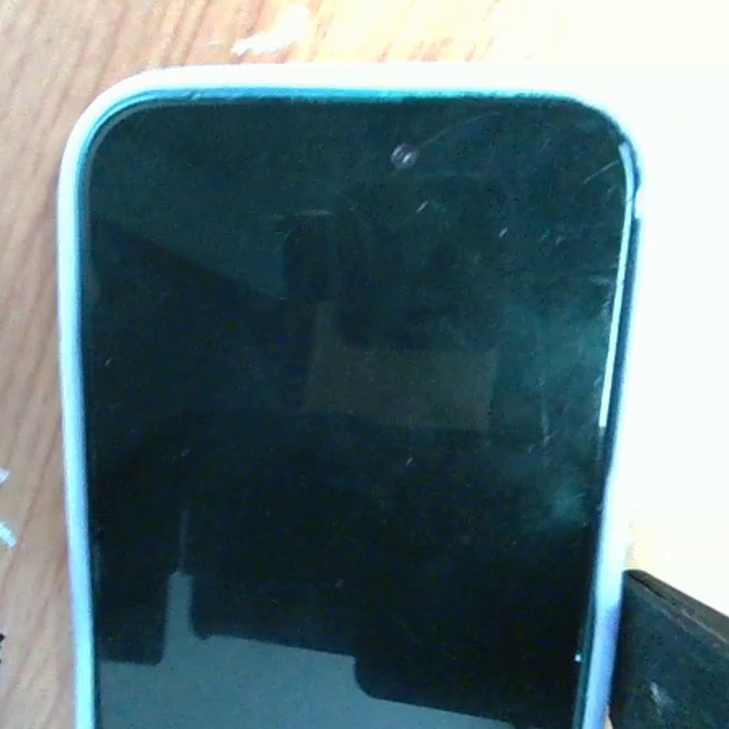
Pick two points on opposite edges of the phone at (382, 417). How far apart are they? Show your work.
Actual size ≈ 8.0 cm
Opposite edges: (64, 417), (615, 417)
Apparent size = 615 − 64 = 551 px
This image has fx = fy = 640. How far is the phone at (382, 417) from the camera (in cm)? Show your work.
Depth = focal length × actual size / apparent size = 640 × 8.0 / 551 = 9.3 cm
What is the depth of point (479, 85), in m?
0.083
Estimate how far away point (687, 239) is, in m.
0.085
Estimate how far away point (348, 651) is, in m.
0.097
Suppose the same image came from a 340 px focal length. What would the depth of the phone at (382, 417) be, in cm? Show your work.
Depth = focal length × actual size / apparent size = 340 × 8.0 / 551 = 4.9 cm
